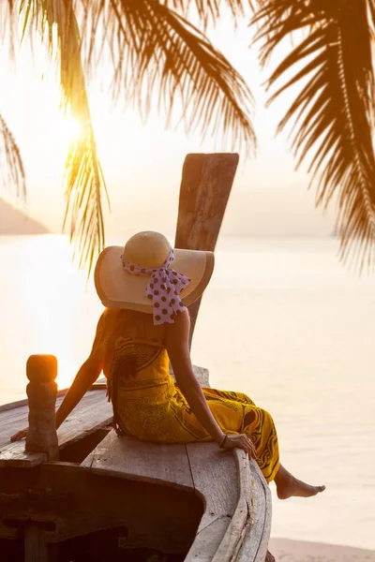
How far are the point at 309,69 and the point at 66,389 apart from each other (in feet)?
9.18

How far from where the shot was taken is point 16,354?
28.9 metres

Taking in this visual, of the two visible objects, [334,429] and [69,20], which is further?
[334,429]

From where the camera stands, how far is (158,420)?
3.77 m

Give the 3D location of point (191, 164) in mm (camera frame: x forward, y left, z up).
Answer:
(5941, -31, 846)

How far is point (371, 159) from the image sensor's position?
18.7ft

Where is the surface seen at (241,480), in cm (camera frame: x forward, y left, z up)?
(323, -21, -79)

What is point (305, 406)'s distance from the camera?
1978 centimetres

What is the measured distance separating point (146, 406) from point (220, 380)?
20.7 metres

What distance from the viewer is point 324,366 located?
26844 millimetres

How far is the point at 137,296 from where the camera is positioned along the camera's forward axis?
3.68 m

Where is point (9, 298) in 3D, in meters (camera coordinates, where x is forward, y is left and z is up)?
(55.66, 12.06, -1.18)

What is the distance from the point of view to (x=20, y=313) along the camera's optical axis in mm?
45344

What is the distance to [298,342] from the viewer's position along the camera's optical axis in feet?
109

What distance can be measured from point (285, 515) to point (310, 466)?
1.99 m

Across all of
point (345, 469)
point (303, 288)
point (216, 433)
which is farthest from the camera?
point (303, 288)

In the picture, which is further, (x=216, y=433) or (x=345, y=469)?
(x=345, y=469)

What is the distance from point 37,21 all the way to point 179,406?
350 cm

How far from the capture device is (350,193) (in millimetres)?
5590

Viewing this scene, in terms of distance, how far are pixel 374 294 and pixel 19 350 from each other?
34.1 metres

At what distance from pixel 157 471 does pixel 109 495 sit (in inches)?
11.0

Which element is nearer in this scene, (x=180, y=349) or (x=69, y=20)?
(x=180, y=349)

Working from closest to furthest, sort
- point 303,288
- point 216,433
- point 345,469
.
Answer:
point 216,433, point 345,469, point 303,288
